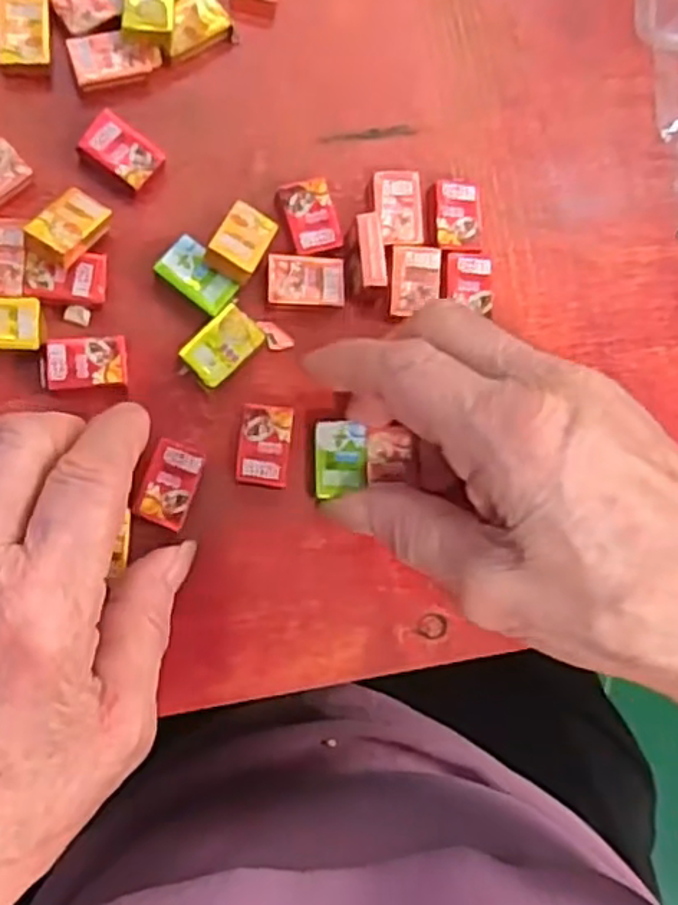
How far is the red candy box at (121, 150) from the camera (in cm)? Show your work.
Edges: (88, 126), (154, 175)
Real size ≈ 2.7 cm
Size in the image = √((154 - 88)² + (175 - 126)²) = 82 px
Focal length ≈ 820 px
Distance from the camera = focal length × real size / size in the image = 820 × 2.7 / 82 = 27.0 cm
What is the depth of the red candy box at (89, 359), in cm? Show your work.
Edges: (40, 365), (127, 360)
Real size ≈ 2.8 cm
Size in the image = √((127 - 40)² + (365 - 360)²) = 87 px
Distance from the camera = focal length × real size / size in the image = 820 × 2.8 / 87 = 26.4 cm
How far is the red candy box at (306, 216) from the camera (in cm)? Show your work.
Edges: (299, 181), (321, 254)
Real size ≈ 2.6 cm
Size in the image = √((321 - 299)² + (254 - 181)²) = 76 px
Distance from the camera = focal length × real size / size in the image = 820 × 2.6 / 76 = 28.1 cm
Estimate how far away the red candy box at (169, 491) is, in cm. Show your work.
Edges: (183, 444), (153, 523)
Real size ≈ 2.7 cm
Size in the image = √((183 - 153)² + (523 - 444)²) = 85 px
Distance from the camera = focal length × real size / size in the image = 820 × 2.7 / 85 = 26.0 cm
